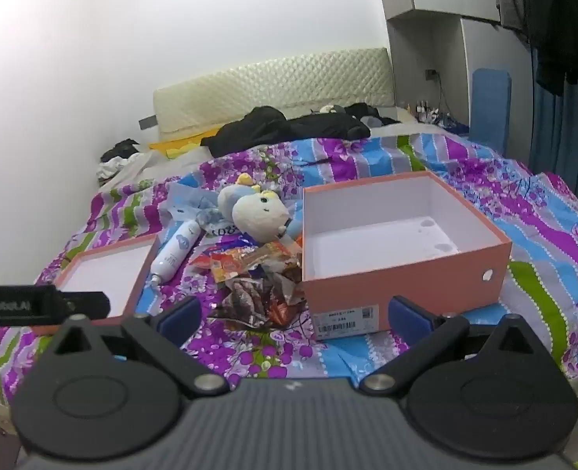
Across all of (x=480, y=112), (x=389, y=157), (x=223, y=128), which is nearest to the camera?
(x=389, y=157)

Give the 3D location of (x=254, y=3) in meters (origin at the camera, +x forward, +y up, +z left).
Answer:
(1.684, 1.751, 0.272)

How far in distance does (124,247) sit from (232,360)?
1.919ft

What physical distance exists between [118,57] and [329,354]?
103.72 inches

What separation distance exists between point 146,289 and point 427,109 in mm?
2312

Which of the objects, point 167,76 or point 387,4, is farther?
point 167,76

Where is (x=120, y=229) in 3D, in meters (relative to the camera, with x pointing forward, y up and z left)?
(0.933, 0.015, 0.616)

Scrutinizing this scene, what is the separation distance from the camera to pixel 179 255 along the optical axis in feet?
2.177

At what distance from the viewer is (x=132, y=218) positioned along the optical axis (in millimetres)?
928

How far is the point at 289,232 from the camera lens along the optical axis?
0.634 meters

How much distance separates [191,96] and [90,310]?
7.207 feet

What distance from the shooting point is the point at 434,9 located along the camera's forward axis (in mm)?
1261

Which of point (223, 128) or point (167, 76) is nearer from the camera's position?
point (223, 128)

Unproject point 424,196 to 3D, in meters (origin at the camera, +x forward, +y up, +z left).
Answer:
(0.649, 0.092, -0.328)

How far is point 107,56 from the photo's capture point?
1.765m

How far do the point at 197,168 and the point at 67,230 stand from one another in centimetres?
123.0

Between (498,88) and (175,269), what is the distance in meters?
1.930

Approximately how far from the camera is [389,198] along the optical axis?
659 millimetres

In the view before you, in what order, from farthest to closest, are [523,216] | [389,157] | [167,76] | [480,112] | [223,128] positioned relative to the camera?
[167,76] > [480,112] > [223,128] > [389,157] > [523,216]

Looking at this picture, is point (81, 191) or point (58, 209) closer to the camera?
point (58, 209)

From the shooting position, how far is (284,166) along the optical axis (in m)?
0.880

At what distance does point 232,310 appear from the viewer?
0.444m

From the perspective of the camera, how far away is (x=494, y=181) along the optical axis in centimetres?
71.9
